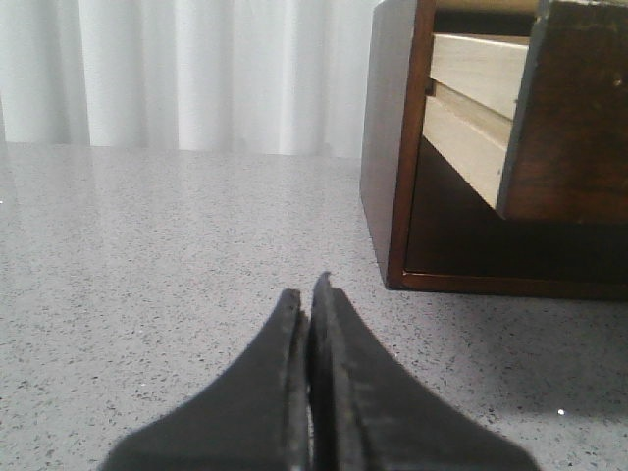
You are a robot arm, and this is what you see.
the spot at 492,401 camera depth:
24.7cm
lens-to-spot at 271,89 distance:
72.7cm
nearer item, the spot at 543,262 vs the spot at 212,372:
the spot at 212,372
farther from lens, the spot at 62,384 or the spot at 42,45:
the spot at 42,45
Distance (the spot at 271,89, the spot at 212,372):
54.2cm
